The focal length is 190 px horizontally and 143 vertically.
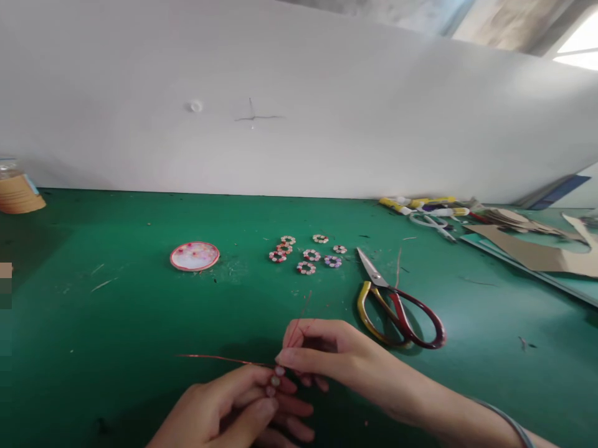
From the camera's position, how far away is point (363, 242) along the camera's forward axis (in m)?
0.45

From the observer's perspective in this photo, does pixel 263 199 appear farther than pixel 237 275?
Yes

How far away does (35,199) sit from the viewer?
0.28 m

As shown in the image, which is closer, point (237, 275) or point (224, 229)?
point (237, 275)

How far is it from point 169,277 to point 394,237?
46.9 centimetres

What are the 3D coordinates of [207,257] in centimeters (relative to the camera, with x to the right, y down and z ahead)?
(-14.9, 7.3, 28.9)

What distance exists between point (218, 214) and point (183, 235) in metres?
0.11

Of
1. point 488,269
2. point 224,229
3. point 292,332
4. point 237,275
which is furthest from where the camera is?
point 488,269

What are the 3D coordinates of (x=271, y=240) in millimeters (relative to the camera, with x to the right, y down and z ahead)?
(-56, 44, 371)

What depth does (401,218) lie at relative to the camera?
0.60m

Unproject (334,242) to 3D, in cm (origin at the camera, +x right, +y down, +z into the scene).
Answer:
(6.6, 5.1, 41.7)

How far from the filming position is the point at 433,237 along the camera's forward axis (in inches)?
21.22

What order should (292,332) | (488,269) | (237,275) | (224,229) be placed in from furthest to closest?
(488,269) → (224,229) → (237,275) → (292,332)

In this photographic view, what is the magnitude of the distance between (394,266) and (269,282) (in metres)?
0.24

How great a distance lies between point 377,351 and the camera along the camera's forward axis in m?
0.17

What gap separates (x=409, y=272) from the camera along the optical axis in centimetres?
40.2

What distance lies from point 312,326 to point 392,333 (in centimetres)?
14.0

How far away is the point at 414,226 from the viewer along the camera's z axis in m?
0.57

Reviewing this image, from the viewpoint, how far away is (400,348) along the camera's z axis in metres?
0.26

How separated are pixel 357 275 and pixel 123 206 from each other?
20.22 inches

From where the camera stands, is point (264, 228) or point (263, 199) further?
point (263, 199)

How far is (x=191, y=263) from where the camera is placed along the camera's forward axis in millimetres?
269

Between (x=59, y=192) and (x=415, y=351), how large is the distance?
77.6 cm
